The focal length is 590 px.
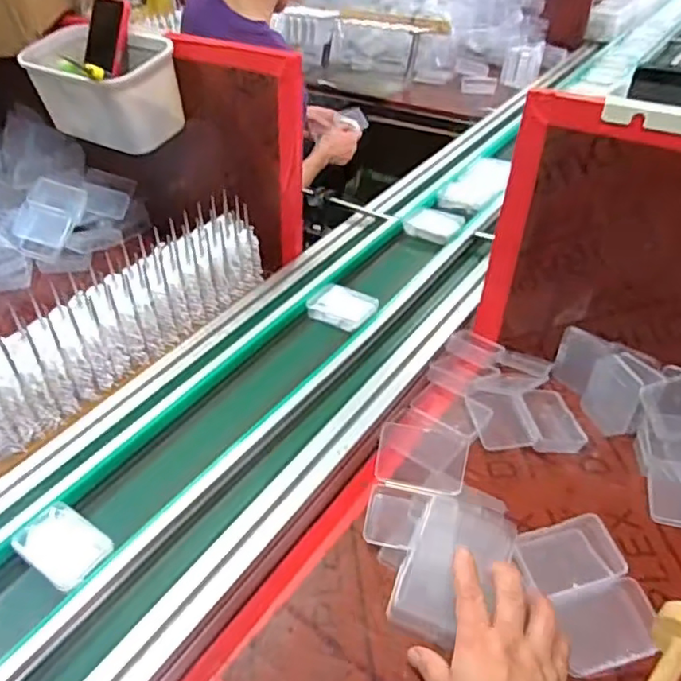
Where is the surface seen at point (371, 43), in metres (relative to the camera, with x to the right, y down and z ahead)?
(0.077, -0.834, 1.772)

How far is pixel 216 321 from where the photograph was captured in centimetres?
80.9

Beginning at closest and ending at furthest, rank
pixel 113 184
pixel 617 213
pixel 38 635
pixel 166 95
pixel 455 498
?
pixel 38 635
pixel 455 498
pixel 617 213
pixel 166 95
pixel 113 184

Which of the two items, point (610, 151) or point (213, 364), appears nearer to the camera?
point (610, 151)

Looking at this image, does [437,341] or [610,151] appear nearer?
[610,151]

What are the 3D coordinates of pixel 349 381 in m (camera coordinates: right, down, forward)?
(0.009, 0.051, 0.715)

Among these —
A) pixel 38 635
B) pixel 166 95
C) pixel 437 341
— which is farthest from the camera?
pixel 166 95

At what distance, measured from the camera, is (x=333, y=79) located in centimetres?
166.6

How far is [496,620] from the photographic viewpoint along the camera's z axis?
46.0cm

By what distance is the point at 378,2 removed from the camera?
5.808 ft

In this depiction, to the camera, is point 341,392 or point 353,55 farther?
point 353,55

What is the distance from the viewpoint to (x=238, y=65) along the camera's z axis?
80.7 centimetres

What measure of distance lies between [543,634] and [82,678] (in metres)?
0.37

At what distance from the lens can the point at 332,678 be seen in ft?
1.61

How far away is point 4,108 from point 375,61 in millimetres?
1050

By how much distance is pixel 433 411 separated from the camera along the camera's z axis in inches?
29.92

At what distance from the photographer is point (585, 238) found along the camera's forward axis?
0.70 m

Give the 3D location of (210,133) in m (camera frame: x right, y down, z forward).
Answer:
(-0.202, -0.313, 0.916)

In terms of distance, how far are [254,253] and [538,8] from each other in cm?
129.5

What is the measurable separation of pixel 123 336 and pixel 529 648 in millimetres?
552

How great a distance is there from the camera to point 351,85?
5.347 feet

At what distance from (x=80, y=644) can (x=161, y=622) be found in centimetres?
6.6

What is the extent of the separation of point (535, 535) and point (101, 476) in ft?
1.44
